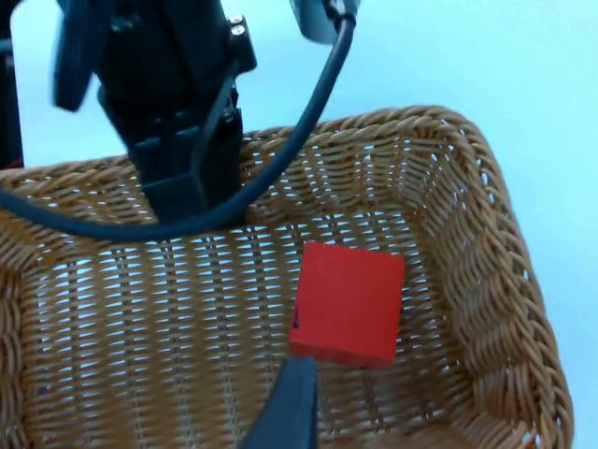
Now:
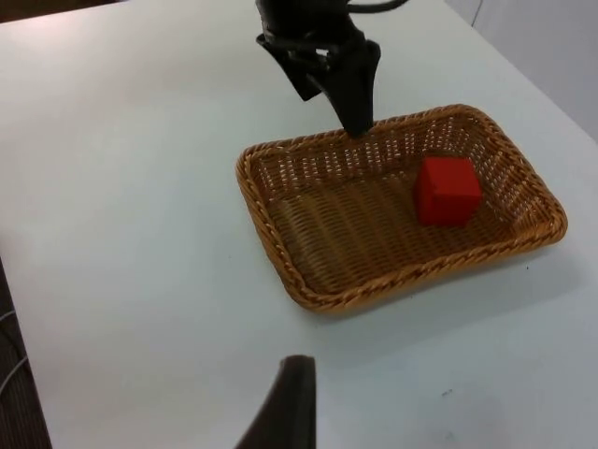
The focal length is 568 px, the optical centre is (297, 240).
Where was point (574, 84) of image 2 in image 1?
out of view
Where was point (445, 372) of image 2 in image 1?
out of view
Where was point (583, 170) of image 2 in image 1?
out of view
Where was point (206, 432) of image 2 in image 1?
out of view
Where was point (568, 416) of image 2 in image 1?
out of view
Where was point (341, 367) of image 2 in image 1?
out of view
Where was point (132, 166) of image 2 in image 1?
hidden
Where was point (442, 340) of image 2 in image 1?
out of view
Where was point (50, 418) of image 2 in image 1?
out of view
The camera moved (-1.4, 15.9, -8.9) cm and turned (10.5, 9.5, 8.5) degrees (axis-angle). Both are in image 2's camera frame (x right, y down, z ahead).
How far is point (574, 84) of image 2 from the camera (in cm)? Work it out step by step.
Same point in image 1: out of view, so can't triangulate
Estimated depth ≈ 73.0 cm
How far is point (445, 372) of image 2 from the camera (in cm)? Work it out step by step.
Same point in image 1: out of view, so can't triangulate
Estimated depth ≈ 51.4 cm
